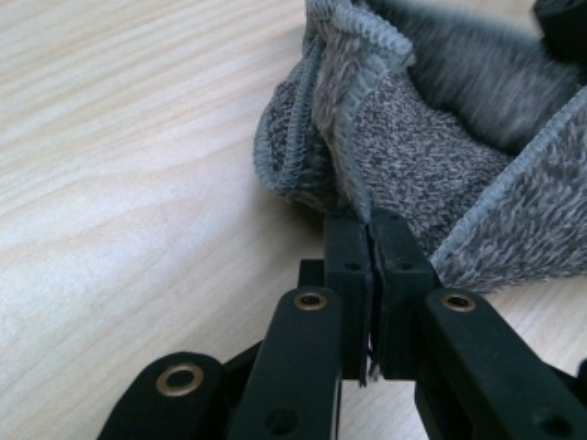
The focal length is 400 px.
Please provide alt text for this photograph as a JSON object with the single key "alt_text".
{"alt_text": "A black gripper pinching the edge of a grey cloth on a light wooden surface."}
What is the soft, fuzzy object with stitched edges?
It is a cloth or towel.
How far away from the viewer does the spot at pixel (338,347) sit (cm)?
6.0
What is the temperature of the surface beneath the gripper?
The photograph cannot show this.
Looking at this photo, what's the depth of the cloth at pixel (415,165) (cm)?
12.3
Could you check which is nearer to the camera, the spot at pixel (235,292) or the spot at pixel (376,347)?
spot at pixel (376,347)
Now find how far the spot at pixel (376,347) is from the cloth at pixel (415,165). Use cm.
6.4
